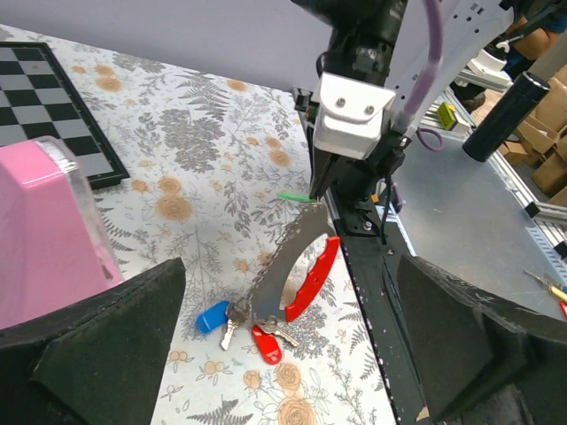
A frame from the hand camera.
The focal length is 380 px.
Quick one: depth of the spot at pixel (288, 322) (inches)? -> 17.4
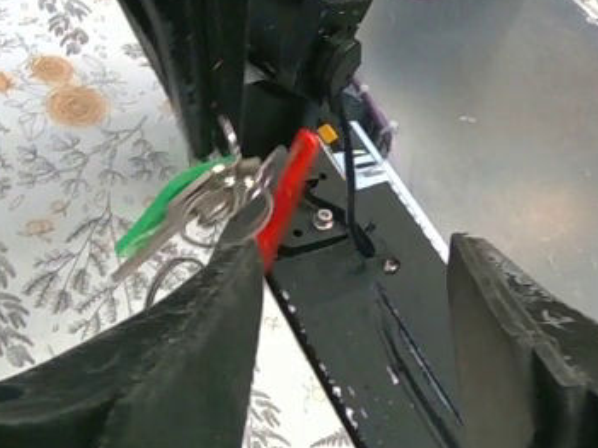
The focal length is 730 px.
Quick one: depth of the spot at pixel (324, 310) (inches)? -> 17.8
